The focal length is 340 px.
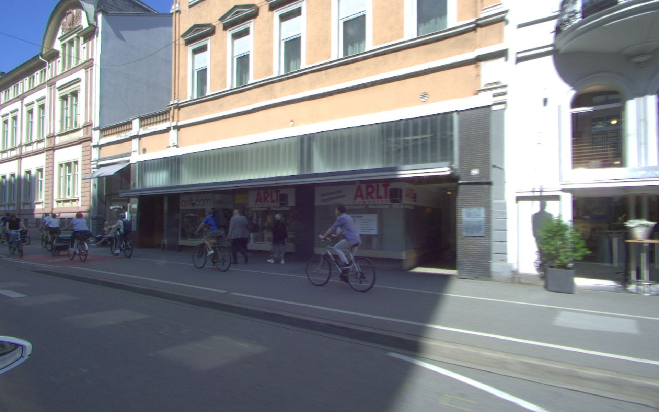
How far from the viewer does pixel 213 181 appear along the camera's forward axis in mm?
13933

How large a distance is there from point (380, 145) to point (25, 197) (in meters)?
28.1

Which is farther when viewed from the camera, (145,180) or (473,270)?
(145,180)

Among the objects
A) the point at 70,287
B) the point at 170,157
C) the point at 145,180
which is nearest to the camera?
the point at 70,287

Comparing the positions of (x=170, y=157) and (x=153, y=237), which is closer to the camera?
(x=170, y=157)

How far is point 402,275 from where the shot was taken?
9.39 m

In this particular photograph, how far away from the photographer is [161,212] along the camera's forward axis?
17.8 metres

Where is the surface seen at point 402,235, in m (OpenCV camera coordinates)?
(2.10, 0.63, 9.80)

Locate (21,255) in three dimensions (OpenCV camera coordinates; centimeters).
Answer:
(-1275, 173, 1393)

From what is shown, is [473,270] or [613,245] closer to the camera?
[473,270]

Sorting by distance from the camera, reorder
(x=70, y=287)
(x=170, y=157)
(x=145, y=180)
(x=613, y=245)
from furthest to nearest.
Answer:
(x=145, y=180) > (x=170, y=157) > (x=613, y=245) > (x=70, y=287)

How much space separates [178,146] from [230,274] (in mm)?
8805

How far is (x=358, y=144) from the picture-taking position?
11551mm

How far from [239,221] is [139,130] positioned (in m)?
9.92

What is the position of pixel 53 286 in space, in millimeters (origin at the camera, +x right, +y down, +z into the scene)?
(-6525, 1685, 7958)

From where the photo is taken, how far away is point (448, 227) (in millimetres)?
14726

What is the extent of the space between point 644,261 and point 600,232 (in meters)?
2.59

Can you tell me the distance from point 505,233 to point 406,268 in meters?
2.95

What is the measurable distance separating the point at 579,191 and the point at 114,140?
820 inches

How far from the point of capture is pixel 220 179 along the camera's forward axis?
13733 mm

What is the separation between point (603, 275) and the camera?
10.0 m

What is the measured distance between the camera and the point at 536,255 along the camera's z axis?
321 inches

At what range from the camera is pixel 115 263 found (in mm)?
11414
